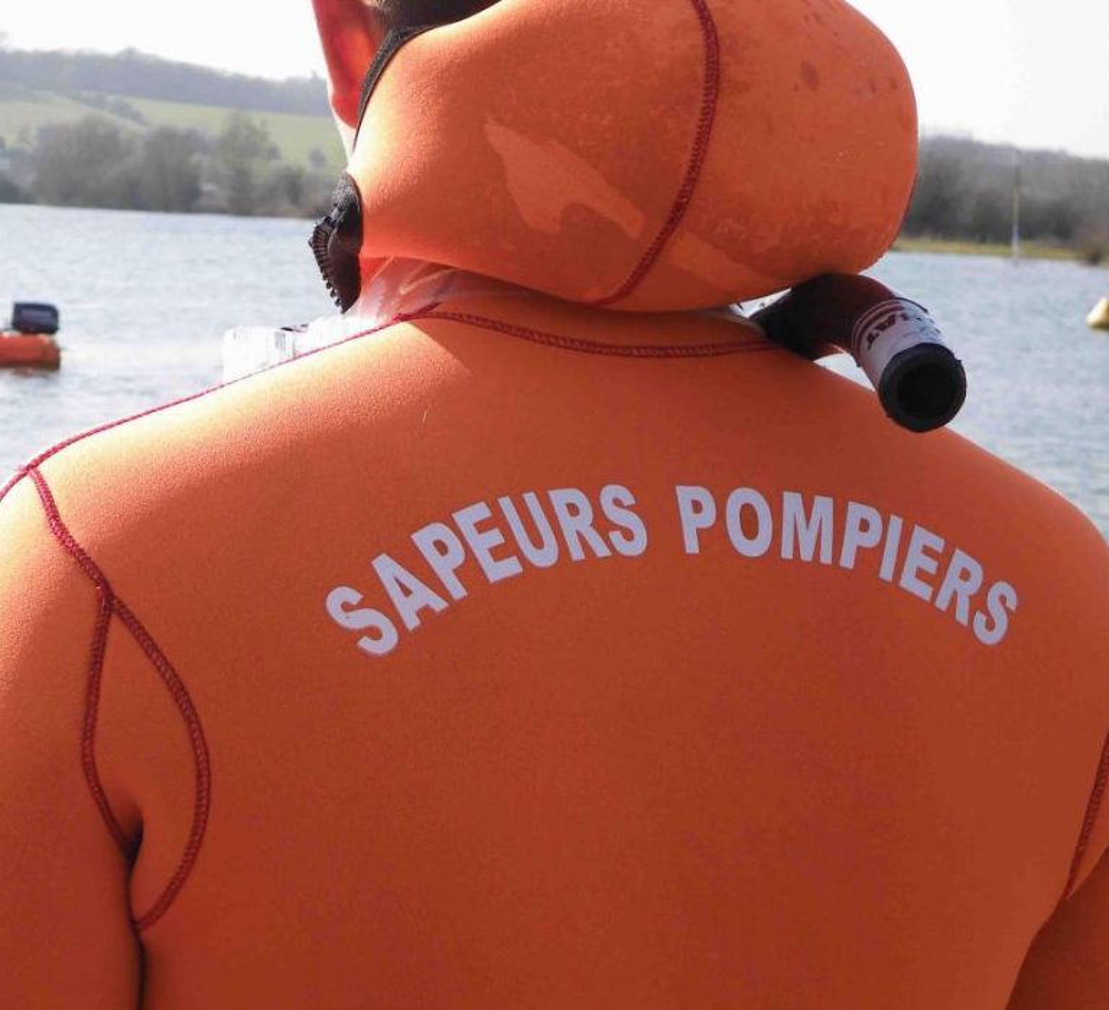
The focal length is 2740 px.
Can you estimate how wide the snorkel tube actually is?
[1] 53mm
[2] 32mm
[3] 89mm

2

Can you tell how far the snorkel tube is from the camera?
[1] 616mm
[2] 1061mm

2

